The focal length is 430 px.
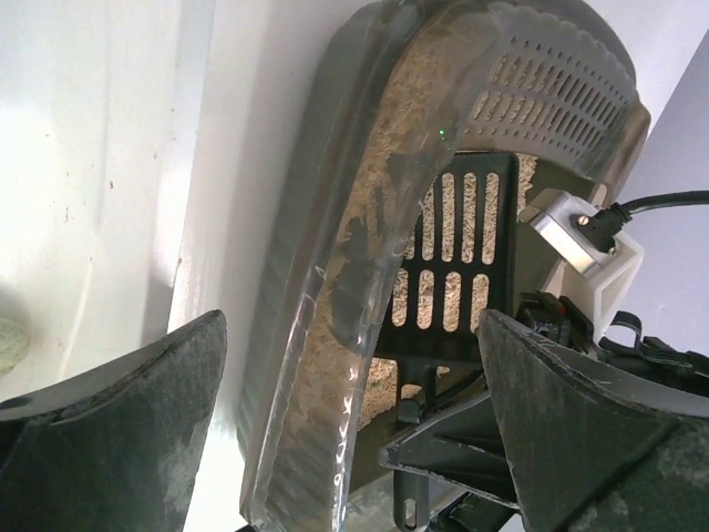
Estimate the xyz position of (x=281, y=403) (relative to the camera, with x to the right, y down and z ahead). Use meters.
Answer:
(-0.039, 0.070, 0.219)

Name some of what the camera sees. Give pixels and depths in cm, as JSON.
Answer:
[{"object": "scoop", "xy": [454, 277], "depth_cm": 23.5}]

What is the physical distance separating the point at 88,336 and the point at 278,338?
0.082 m

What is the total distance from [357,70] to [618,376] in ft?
0.433

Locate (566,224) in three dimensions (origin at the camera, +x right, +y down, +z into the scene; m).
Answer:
(0.096, -0.020, 0.198)

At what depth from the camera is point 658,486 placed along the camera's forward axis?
63 millimetres

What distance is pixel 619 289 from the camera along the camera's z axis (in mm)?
195

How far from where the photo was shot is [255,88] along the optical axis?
192mm

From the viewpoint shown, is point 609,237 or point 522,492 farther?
point 609,237

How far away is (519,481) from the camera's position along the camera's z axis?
0.115 m

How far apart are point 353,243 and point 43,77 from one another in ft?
0.395

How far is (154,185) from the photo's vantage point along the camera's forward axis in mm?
110

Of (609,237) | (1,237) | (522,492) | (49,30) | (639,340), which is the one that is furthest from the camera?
(639,340)

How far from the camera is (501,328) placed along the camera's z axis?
0.127 metres

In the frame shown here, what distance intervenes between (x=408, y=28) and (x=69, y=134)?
0.126 meters

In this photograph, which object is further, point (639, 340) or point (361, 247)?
point (639, 340)

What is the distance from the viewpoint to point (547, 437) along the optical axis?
0.096 meters

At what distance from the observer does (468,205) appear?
0.228m
